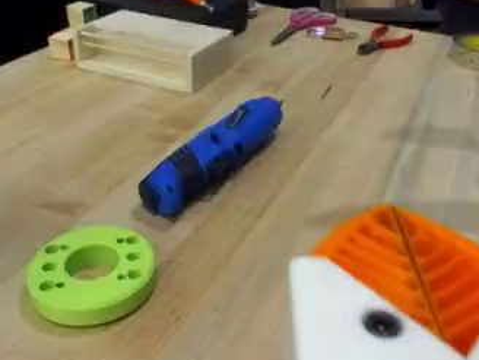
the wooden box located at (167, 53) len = 0.207 m
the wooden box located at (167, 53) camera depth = 0.670 m
